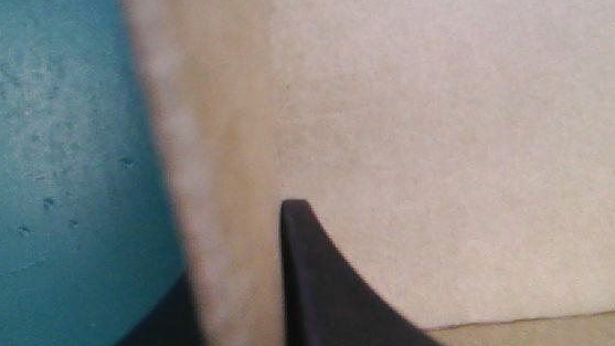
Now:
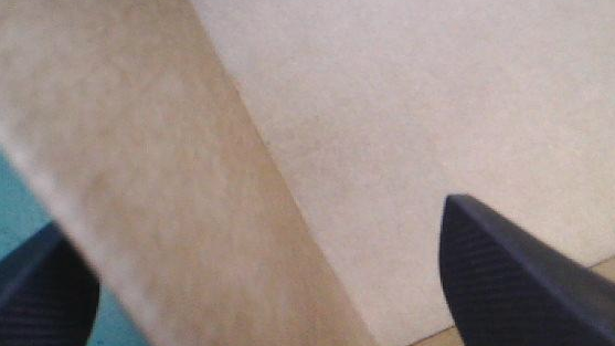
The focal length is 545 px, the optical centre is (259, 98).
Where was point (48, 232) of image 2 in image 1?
on the gripper
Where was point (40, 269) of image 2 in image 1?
on the gripper
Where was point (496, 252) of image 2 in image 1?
on the gripper
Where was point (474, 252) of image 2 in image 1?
on the gripper
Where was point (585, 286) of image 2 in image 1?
on the gripper
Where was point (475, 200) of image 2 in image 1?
on the gripper
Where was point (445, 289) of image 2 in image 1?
on the gripper
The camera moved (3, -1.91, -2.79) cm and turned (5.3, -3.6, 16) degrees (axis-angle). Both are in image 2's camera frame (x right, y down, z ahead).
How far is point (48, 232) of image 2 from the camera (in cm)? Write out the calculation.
In image 1: it moves with the camera, so can't triangulate
Estimated depth ~ 10.4 cm
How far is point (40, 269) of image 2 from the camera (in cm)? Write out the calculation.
In image 1: it moves with the camera, so can't triangulate
Estimated depth ~ 9.3 cm
